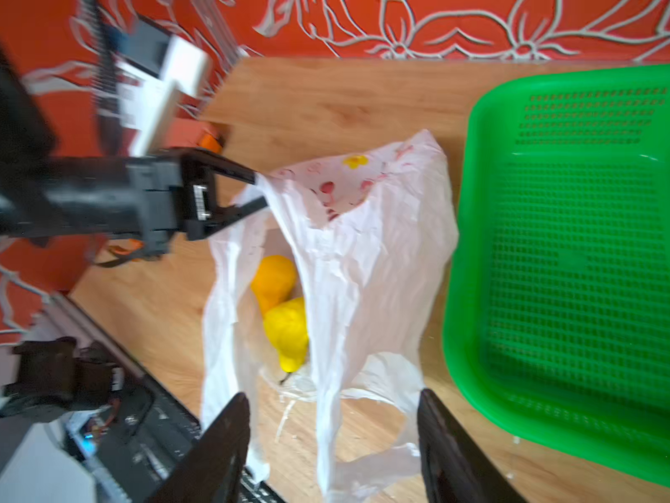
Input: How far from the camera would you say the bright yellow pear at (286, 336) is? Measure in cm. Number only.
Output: 34.7
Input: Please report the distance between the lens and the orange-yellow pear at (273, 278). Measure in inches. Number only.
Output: 15.7
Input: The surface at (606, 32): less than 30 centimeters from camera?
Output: no
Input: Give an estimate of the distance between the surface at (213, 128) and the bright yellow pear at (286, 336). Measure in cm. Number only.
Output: 48.3
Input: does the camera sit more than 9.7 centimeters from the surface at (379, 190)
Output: yes
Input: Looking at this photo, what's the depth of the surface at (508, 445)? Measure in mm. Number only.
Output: 294
